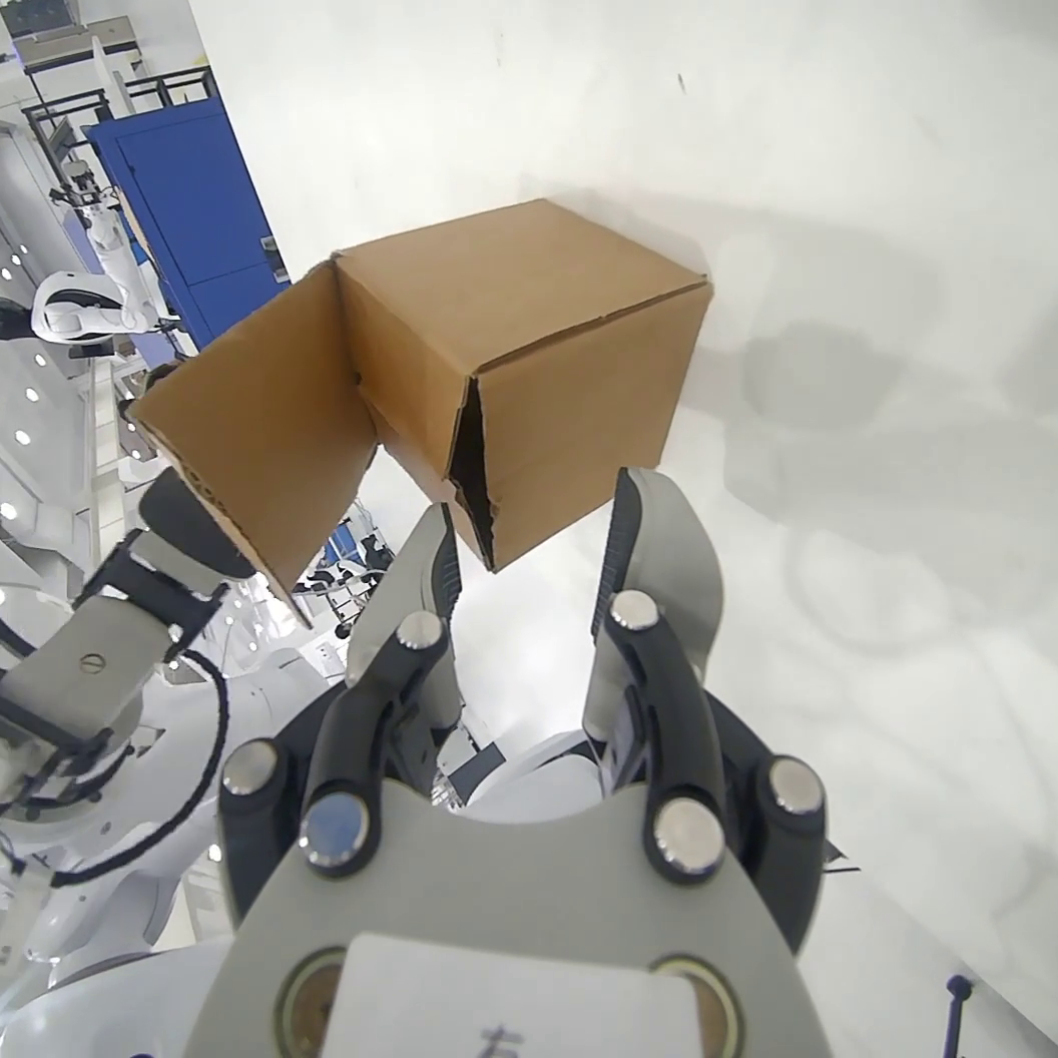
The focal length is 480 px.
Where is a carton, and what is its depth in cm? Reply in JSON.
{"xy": [513, 351], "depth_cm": 10.5}
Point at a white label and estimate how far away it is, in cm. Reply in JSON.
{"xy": [406, 997], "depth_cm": 4.5}
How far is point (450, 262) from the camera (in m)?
0.130
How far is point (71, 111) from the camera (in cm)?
206.3
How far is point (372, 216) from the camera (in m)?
0.290
